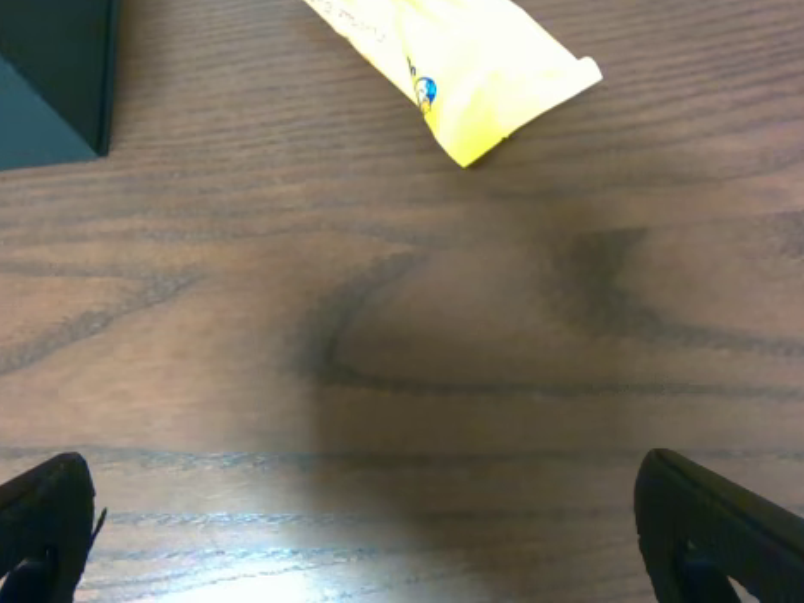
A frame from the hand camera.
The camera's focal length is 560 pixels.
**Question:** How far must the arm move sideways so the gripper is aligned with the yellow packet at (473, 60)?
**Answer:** right: 0.039 m

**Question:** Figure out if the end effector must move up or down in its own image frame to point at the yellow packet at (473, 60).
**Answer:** up

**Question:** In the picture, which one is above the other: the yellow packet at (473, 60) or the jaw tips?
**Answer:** the yellow packet at (473, 60)

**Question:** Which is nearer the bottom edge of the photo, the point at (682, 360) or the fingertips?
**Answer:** the fingertips

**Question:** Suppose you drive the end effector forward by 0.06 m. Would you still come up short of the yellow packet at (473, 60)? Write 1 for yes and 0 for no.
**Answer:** 1

